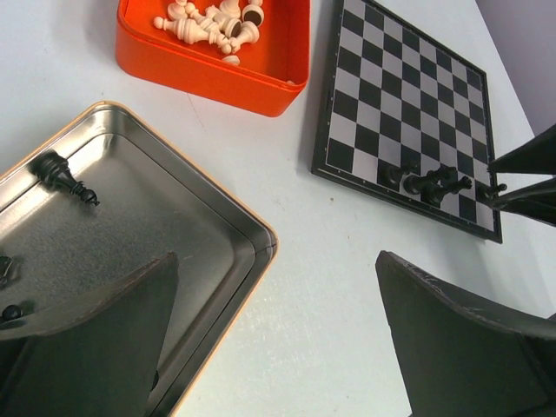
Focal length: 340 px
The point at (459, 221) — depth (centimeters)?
45.0 centimeters
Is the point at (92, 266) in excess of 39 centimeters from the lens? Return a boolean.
false
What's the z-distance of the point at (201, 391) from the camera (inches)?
11.0 inches
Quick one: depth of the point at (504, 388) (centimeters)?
6.3 centimeters
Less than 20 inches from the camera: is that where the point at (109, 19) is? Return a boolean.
true
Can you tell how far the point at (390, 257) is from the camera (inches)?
5.1 inches
